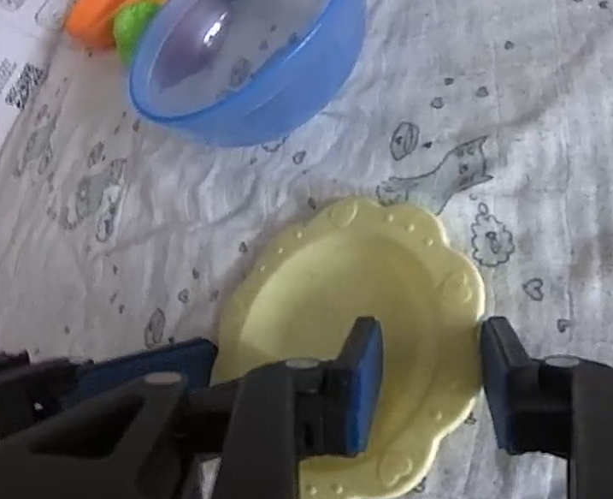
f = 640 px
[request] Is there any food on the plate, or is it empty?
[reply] It is empty.
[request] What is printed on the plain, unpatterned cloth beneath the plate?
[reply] The cloth is patterned, with hearts and animal drawings.
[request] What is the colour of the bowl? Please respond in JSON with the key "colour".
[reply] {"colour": "blue"}
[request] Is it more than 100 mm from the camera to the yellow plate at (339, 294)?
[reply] yes
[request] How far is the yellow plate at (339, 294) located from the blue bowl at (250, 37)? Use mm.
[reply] roughly 162 mm
